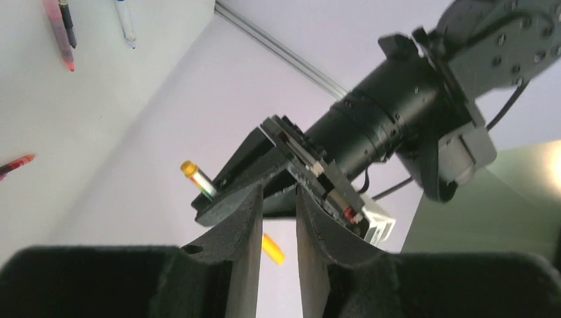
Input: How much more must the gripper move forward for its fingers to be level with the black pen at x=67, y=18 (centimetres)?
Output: 26.4
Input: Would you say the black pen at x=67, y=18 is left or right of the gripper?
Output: left
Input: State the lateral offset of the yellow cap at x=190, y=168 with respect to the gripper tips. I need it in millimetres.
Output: left 63
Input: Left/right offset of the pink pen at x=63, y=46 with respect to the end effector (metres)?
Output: left 0.278
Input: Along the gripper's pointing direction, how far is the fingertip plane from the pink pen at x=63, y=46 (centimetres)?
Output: 25.8
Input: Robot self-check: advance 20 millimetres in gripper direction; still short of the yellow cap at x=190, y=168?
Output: yes
